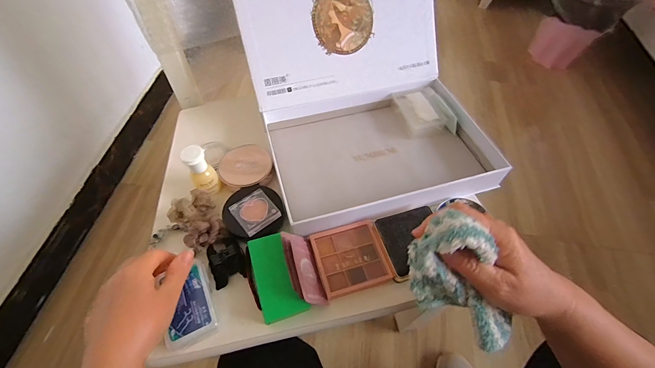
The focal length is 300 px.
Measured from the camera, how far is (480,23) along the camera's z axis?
1369 millimetres

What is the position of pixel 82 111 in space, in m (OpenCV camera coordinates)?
(-0.645, -0.192, 0.787)

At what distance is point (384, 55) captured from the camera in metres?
0.458

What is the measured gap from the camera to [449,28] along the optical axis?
148.2 centimetres

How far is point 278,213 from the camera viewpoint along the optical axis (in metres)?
0.358

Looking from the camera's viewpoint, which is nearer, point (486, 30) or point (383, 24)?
point (383, 24)

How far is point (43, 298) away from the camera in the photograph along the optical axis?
28.64 inches

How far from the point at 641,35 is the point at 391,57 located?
47.54 inches

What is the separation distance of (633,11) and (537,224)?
887 millimetres

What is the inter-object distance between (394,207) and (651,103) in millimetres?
1151

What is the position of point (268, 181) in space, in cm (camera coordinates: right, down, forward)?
(-8.2, -0.4, 41.3)

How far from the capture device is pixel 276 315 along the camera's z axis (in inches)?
11.93

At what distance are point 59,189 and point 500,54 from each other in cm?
156.9

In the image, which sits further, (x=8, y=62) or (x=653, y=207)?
(x=653, y=207)

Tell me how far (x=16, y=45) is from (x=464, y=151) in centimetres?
92.4

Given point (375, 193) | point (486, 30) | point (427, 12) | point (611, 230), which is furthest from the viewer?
point (486, 30)

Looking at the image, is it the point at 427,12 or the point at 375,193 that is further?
the point at 427,12

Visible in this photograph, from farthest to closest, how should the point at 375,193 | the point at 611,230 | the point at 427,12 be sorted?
the point at 611,230 → the point at 427,12 → the point at 375,193

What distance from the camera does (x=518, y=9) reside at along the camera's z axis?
132.6cm

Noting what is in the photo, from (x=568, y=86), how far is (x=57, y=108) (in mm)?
1625

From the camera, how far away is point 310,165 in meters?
0.432

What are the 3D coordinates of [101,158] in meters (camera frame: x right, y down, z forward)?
(-0.643, -0.073, 0.849)

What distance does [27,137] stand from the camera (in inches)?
26.73
